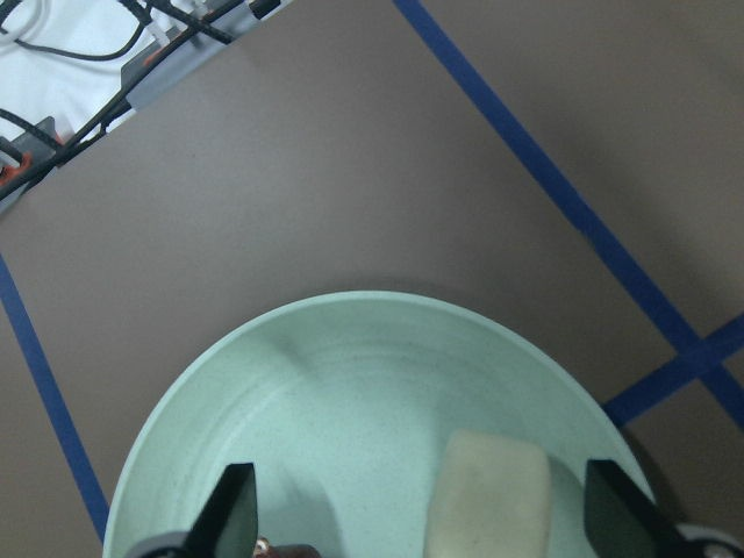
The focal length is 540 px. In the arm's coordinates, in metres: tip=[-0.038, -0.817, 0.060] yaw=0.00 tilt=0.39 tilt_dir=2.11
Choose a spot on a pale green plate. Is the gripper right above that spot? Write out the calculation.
Pale green plate: pixel (342, 392)
Spot straight below the gripper: (433, 457)
Offset right in the image ≈ -0.036 m
Offset up in the image ≈ 0.026 m
Image right, in the arm's axes = (cos(yaw), sin(yaw)) = (cos(0.00), sin(0.00)) = (1.000, 0.000)
Image up, in the arm's axes = (-sin(yaw), cos(yaw)) = (0.000, 1.000)
Move = offset right · image right + offset up · image up = -0.036 · (1.000, 0.000) + 0.026 · (0.000, 1.000) = (-0.036, 0.026) m
Target = tip + move = (-0.038, -0.817) + (-0.036, 0.026) = (-0.074, -0.791) m
Distance to move = √((-0.036)² + 0.026²) = 0.044 m
Lined up (within 0.02 m)? 0.044 ≥ 0.02, so no
